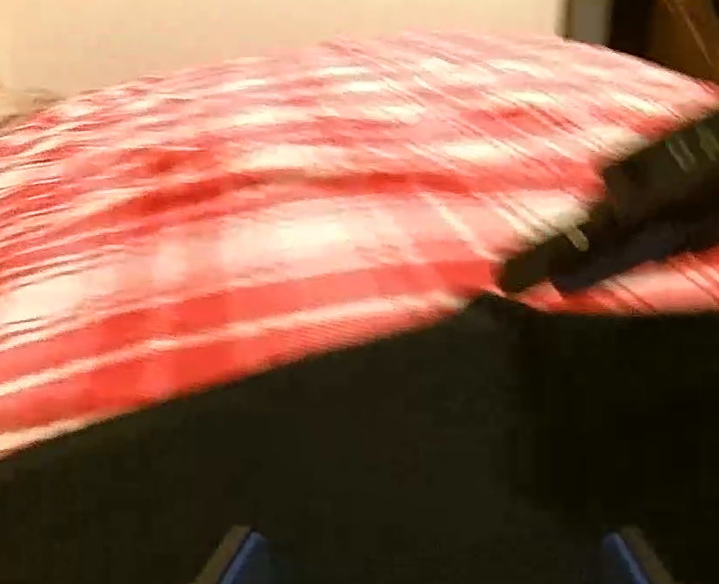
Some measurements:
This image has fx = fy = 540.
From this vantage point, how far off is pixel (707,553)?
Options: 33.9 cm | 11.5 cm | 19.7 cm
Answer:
11.5 cm
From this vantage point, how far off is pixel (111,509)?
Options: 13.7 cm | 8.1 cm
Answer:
13.7 cm
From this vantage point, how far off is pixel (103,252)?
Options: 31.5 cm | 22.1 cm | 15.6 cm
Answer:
31.5 cm
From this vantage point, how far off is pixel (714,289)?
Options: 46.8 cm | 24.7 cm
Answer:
24.7 cm
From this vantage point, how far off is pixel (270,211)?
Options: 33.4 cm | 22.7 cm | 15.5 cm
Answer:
33.4 cm
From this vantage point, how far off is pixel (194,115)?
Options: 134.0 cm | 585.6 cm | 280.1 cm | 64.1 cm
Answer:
64.1 cm
